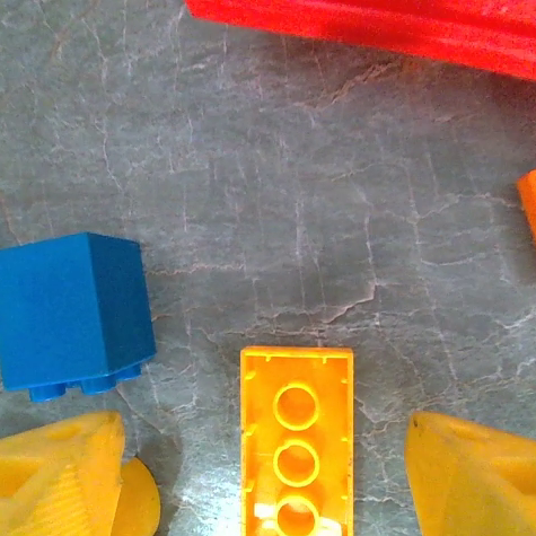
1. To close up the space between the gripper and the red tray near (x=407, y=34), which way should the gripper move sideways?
right
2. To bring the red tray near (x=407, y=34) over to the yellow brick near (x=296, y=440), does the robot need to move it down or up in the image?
down
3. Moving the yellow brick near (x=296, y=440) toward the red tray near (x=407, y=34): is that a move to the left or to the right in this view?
right
